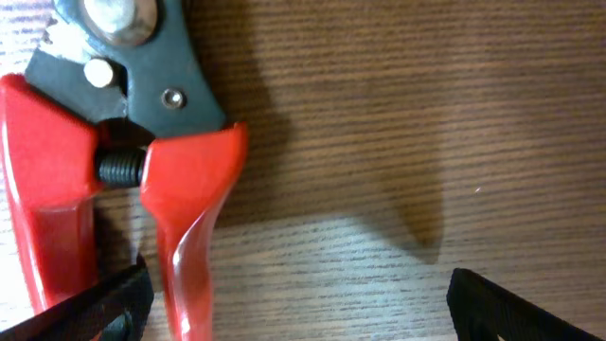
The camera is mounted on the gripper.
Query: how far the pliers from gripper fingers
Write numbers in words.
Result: seven centimetres
